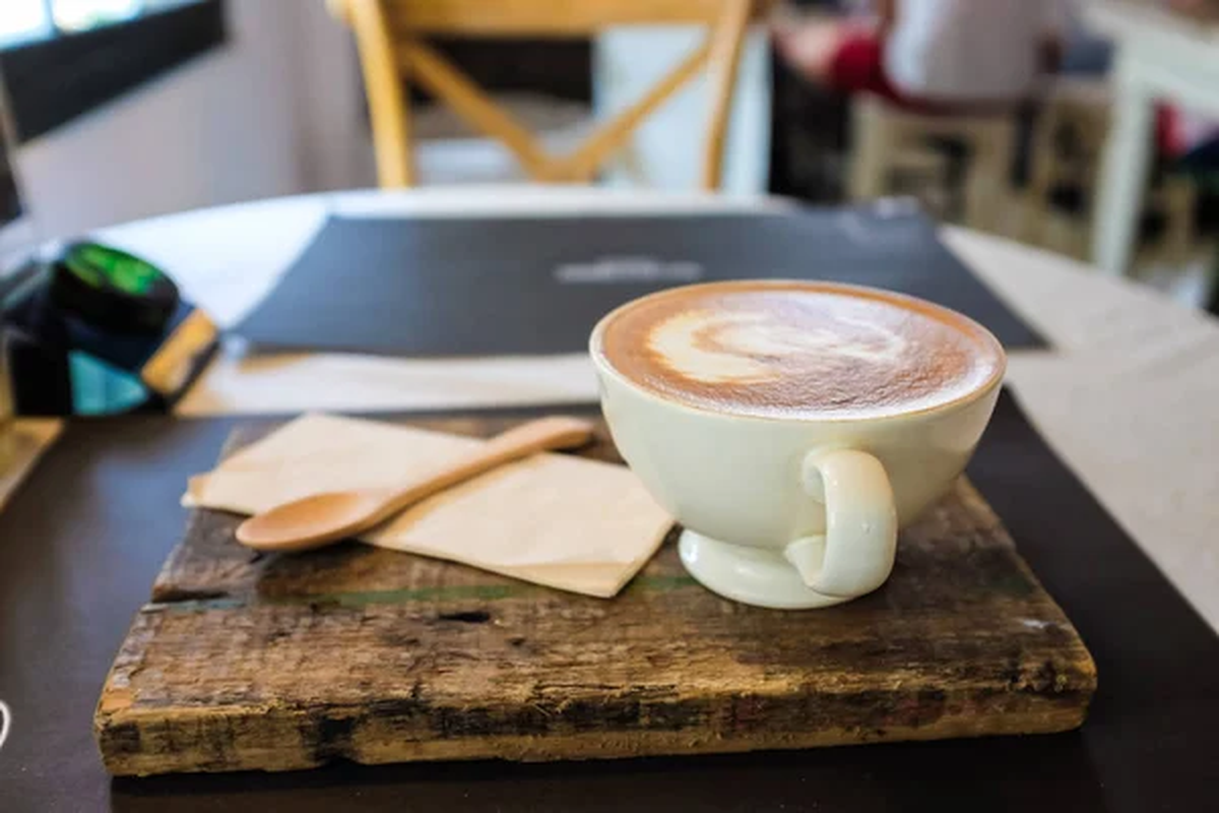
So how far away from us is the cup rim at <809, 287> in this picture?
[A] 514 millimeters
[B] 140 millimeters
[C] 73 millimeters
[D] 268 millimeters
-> A
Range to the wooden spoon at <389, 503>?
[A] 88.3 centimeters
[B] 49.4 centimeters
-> B
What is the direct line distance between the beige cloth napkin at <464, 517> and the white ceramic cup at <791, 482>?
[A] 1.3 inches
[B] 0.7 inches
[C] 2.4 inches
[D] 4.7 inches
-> D
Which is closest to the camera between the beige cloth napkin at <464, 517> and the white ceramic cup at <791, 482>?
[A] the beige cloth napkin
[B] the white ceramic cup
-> B
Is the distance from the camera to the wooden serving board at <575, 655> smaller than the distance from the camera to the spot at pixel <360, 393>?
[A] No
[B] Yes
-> B
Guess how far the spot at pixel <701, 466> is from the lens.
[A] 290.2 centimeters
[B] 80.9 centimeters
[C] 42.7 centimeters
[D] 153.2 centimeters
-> C
